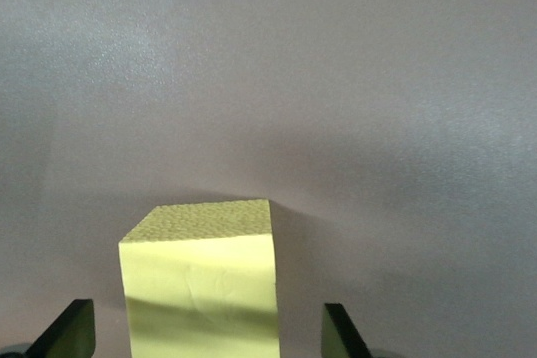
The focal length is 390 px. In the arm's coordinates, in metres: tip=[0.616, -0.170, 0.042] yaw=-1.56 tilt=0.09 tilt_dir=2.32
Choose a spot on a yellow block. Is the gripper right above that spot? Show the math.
Yellow block: at (200, 298)
Going straight down, the gripper lands at: (208, 322)
Gap right in the picture ≈ -0.001 m
Gap up in the picture ≈ 0.016 m
Picture right, in the arm's axes = (cos(yaw), sin(yaw)) = (cos(-1.56), sin(-1.56)) = (0.011, -1.000)
Picture up, in the arm's axes = (-sin(yaw), cos(yaw)) = (1.000, 0.011)
Move = gap right × picture right + gap up × picture up = -0.001 × (0.011, -1.000) + 0.016 × (1.000, 0.011) = (0.016, 0.001) m
Goal = tip + move = (0.616, -0.170) + (0.016, 0.001) = (0.632, -0.169) m
Distance to move = √(0.016² + 0.001²) = 0.016 m
Lined up (within 0.02 m)? 0.016 < 0.02, so yes
